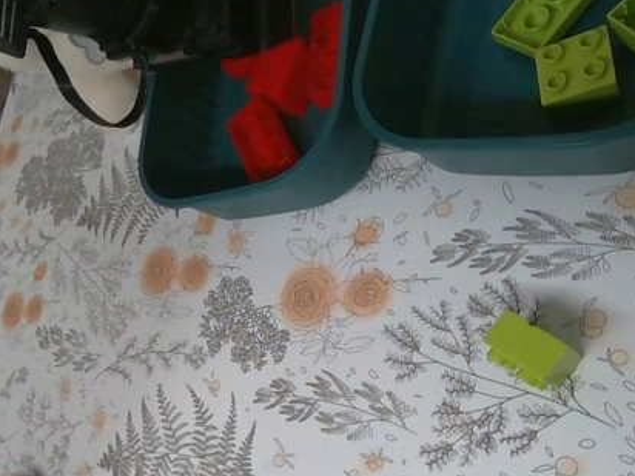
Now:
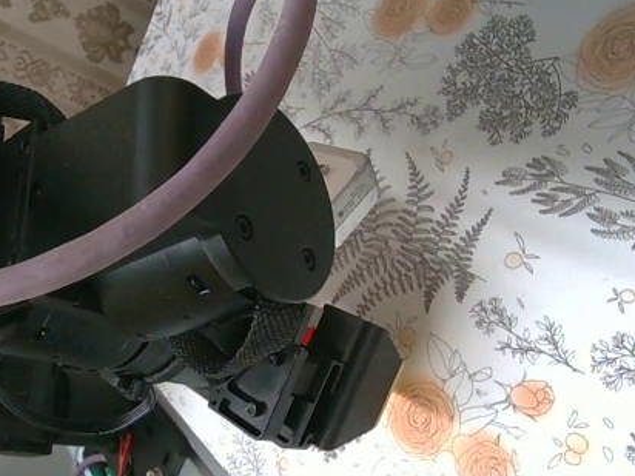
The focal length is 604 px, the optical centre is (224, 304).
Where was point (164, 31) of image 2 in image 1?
out of view
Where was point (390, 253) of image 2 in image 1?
[193, 469]
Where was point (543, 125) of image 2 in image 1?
[273, 355]
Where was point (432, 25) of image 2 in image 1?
[184, 284]
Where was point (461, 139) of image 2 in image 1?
[223, 370]
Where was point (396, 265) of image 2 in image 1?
out of view
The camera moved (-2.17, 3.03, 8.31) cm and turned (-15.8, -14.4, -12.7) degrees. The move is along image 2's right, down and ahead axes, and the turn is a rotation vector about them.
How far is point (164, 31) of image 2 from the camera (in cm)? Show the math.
Match in image 1: out of view, so can't triangulate
Estimated depth ≈ 61.7 cm
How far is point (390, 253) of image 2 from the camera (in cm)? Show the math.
Match in image 1: (193, 469)
Lens distortion: small
Corrected for the turn = (193, 469) rotated by (15.8, 14.4, 12.7) degrees = (328, 306)
Parallax in x = 328 - 390 = -62 px
Pixels from centre = 328 - 224 = 104 px
Depth = (focal length × move right - pixels from centre × move ahead) / parallax = (604 × (-2.17) - 104 × 8.31) / (-62) = (-1310.68 - 864.24) / (-62) = -2174.92 / (-62) = 35.1 cm
